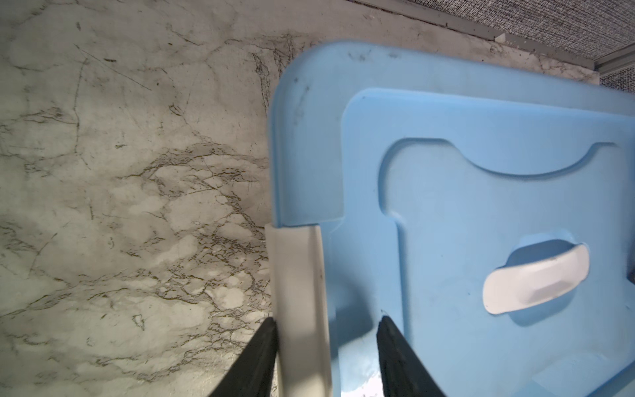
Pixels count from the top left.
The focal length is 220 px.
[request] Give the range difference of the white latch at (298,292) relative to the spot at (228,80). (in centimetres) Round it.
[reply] -16
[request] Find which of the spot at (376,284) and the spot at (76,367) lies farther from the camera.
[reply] spot at (76,367)
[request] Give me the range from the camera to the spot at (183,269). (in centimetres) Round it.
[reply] 23
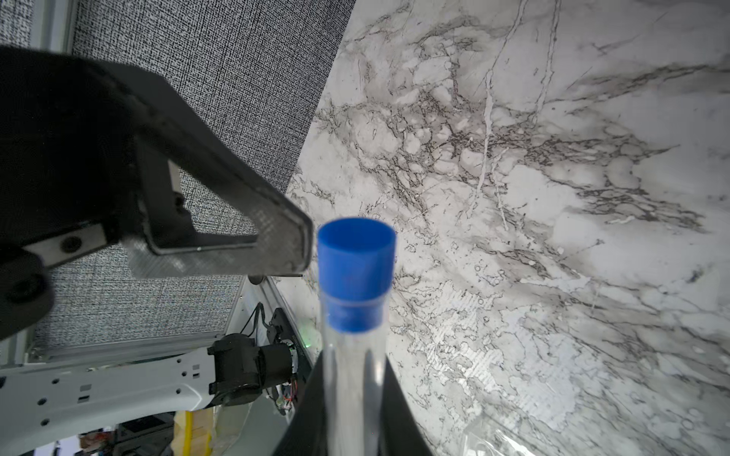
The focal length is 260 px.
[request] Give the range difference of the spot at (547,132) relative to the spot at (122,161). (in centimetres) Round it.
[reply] 15
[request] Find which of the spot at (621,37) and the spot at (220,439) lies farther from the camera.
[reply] spot at (220,439)
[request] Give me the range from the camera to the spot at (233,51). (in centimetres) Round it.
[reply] 49
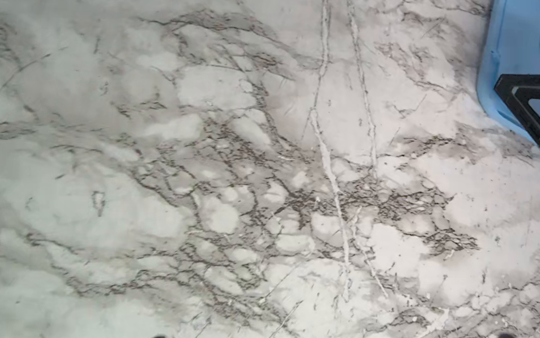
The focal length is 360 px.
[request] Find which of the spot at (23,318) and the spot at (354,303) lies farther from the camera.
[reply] spot at (354,303)
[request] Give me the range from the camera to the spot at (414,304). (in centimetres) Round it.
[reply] 32
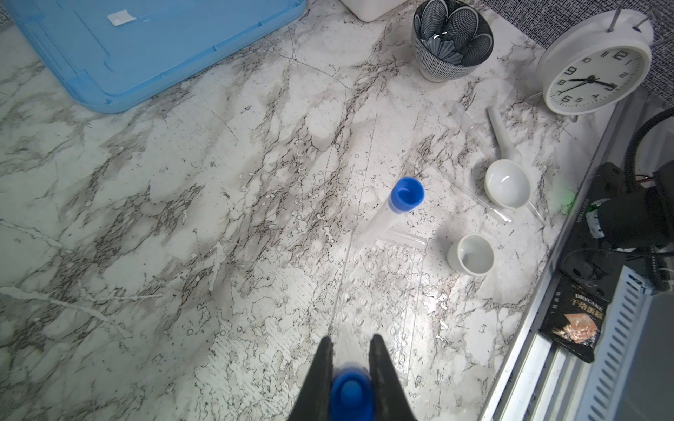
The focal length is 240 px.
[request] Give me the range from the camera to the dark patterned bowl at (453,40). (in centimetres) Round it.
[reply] 36
